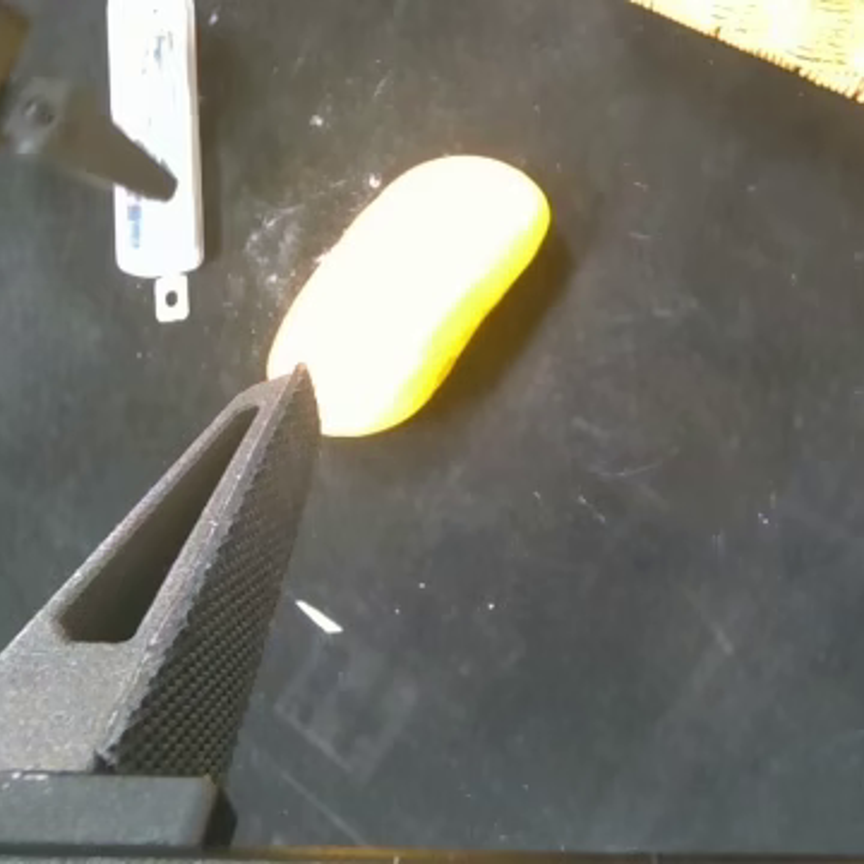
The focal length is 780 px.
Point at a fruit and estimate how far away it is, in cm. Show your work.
Position in the image: (418, 286)
Endpoints: (339, 241), (471, 338)
Size in the image = sqrt((471 - 339)^2 + (338 - 241)^2) = 164 px
Physical size ≈ 6.0 cm
Depth = focal length * physical size / size in the image = 780 * 6.0 / 164 = 28.5 cm
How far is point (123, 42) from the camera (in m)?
0.35
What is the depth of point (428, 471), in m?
0.31
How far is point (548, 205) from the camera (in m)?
0.30
